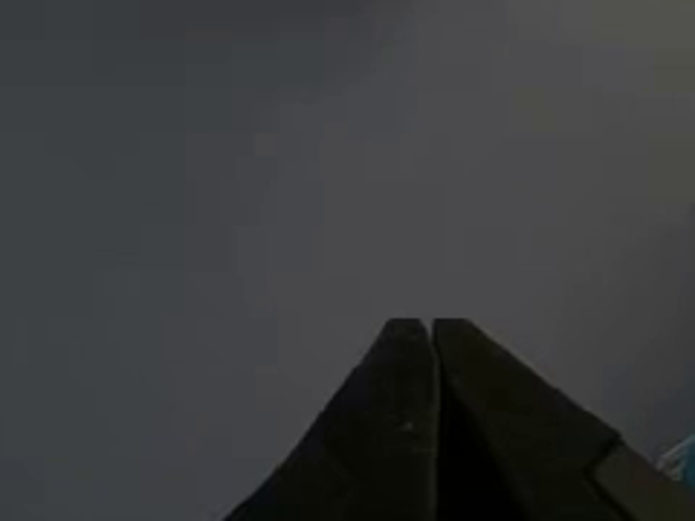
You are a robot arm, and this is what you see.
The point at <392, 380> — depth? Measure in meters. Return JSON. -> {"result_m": 0.087}
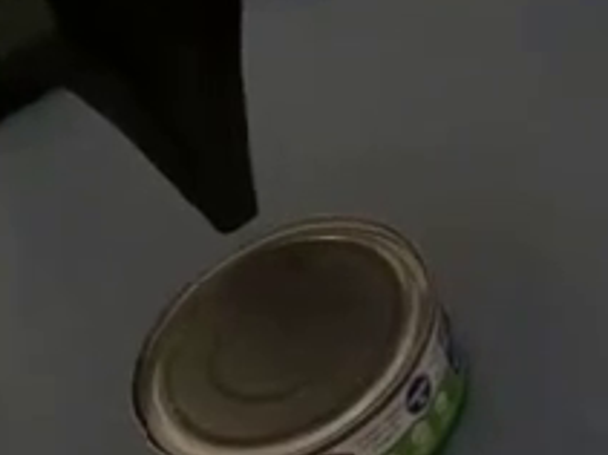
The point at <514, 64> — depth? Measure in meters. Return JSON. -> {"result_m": 0.343}
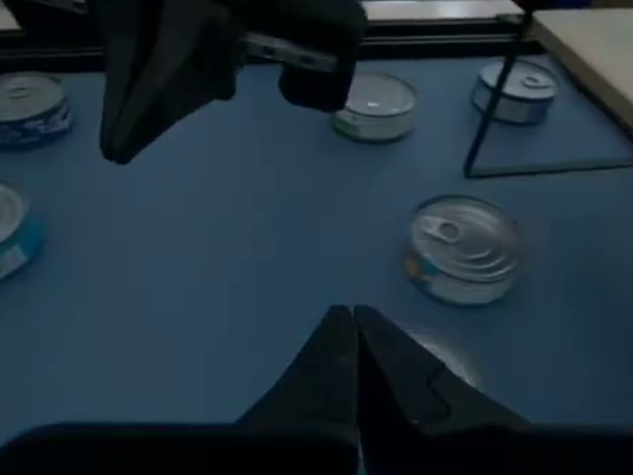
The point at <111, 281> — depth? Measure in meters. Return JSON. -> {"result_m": 0.332}
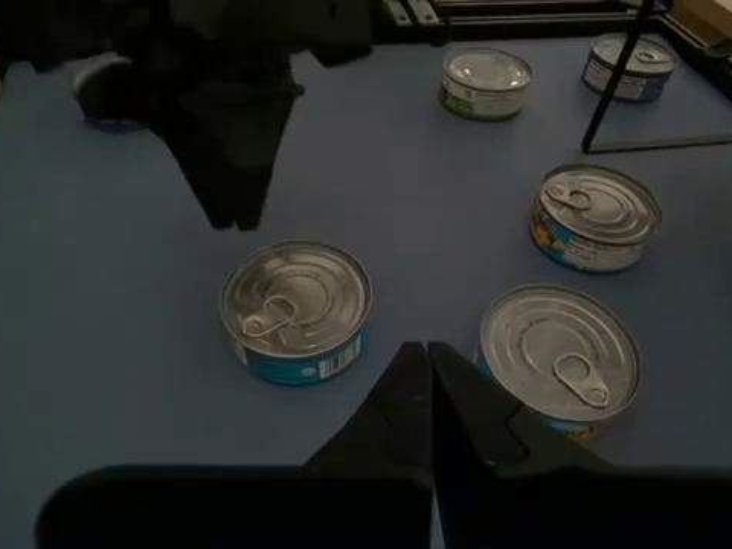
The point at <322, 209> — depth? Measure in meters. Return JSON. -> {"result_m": 0.380}
